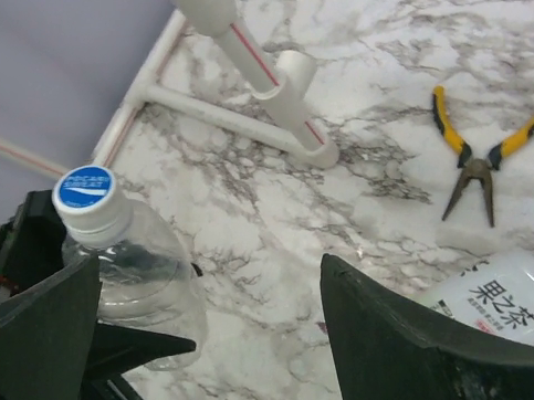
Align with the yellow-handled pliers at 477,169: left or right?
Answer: Right.
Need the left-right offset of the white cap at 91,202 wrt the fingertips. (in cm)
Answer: 5.3 cm to the left.
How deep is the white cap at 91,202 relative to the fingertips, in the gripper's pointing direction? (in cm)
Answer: 4.3 cm.
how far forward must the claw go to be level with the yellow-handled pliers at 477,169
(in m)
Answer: 0.219 m.
